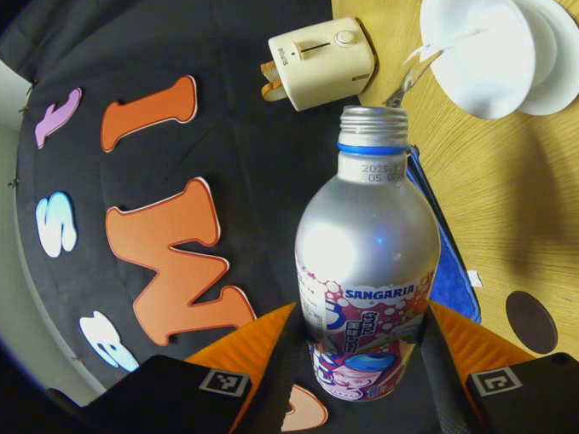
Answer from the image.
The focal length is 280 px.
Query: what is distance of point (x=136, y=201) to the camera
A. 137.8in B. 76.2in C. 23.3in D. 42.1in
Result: C
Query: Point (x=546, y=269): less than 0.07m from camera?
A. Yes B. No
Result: B
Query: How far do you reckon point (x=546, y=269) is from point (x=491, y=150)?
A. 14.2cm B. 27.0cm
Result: A
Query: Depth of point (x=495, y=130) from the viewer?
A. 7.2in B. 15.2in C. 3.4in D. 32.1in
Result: A
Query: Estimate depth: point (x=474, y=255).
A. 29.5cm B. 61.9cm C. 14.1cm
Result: A
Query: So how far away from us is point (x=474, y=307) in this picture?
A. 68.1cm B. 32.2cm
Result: B
